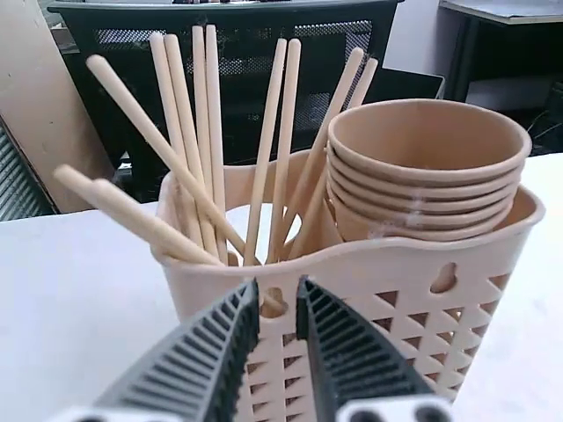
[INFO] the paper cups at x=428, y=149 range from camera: 7.3 inches
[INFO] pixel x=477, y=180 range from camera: 5.3 inches
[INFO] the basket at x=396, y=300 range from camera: 6.6 inches
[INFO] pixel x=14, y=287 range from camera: 14.4 inches
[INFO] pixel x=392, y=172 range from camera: 5.4 inches
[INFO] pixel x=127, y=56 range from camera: 23.0 inches
